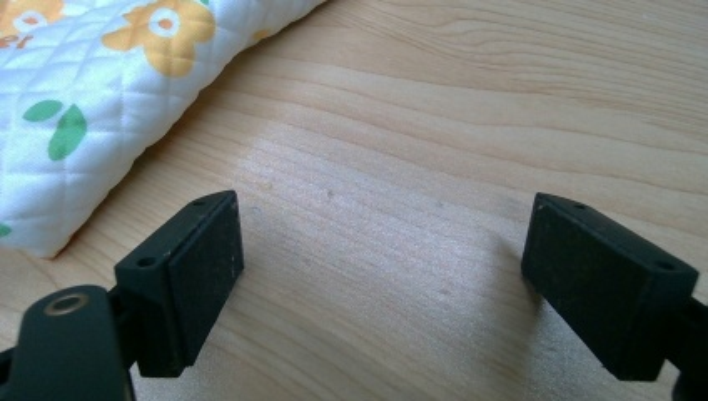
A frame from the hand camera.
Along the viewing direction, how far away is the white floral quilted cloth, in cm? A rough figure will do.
10 centimetres.
